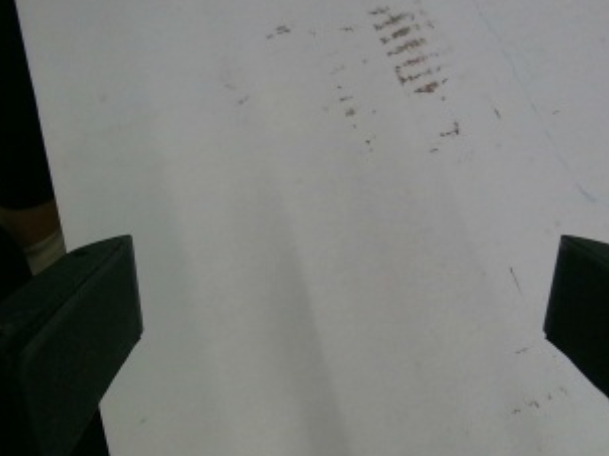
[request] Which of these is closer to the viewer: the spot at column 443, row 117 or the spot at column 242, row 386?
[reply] the spot at column 242, row 386
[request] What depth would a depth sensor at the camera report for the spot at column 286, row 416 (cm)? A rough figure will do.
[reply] approximately 23 centimetres
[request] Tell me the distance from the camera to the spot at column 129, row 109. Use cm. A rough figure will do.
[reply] approximately 27 centimetres
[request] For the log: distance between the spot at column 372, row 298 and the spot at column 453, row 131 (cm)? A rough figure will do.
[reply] approximately 12 centimetres
